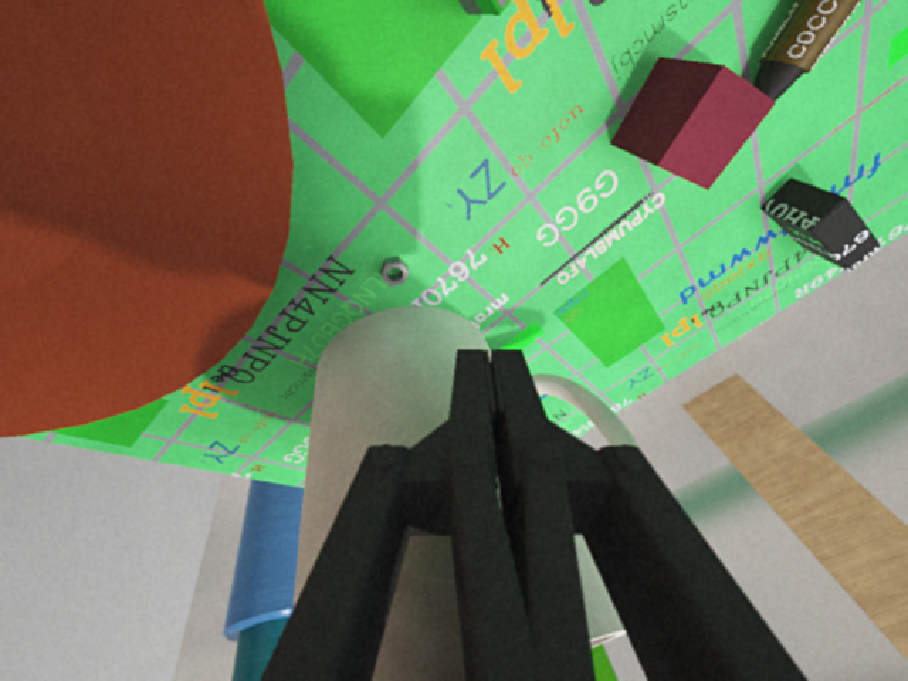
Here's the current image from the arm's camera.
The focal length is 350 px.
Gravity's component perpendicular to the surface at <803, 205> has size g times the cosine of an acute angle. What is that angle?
90 degrees
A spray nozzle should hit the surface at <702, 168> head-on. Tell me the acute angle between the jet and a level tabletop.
90 degrees
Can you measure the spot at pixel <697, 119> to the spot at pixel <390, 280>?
10.9 centimetres
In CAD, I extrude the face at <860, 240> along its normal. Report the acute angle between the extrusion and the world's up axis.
0 degrees
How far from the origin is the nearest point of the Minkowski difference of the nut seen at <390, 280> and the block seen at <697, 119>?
8.6 centimetres
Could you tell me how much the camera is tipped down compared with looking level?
45 degrees
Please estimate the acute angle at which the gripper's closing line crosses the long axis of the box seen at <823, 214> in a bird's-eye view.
28 degrees
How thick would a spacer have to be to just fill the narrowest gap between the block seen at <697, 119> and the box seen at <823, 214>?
6.9 centimetres
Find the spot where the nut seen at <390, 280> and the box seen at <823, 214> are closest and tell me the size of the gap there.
16.7 centimetres
